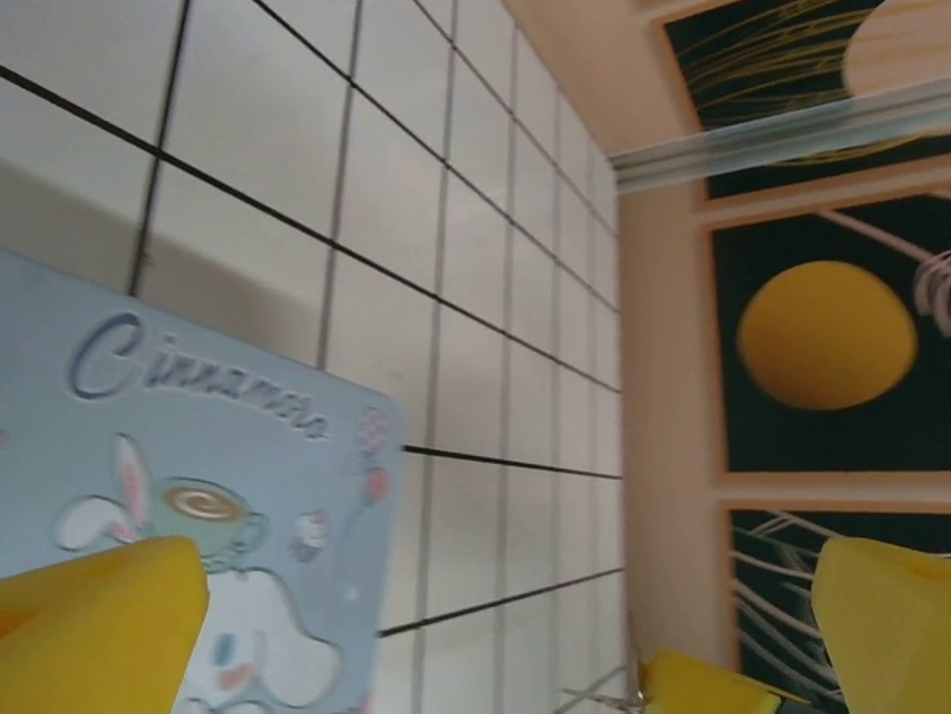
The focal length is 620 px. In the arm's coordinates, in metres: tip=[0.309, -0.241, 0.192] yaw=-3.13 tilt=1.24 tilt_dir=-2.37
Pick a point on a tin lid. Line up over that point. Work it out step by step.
Tin lid: at (157, 478)
Going straight down, the gripper lands at: (85, 541)
Error right in the picture ≈ 0.015 m
Error up in the picture ≈ 0.015 m
Picture right, in the arm's axes = (cos(yaw), sin(yaw)) = (cos(-3.13), sin(-3.13)) = (-1.000, -0.012)
Picture up, in the arm's axes = (-sin(yaw), cos(yaw)) = (0.012, -1.000)
Move = error right · picture right + error up · picture up = 0.015 · (-1.000, -0.012) + 0.015 · (0.012, -1.000) = (-0.015, -0.015) m
Target = tip + move = (0.309, -0.241) + (-0.015, -0.015) = (0.294, -0.256) m
Distance to move = √((-0.015)² + (-0.015)²) = 0.021 m
Lined up before moving (within 0.02 m)? 0.021 ≥ 0.02, so no
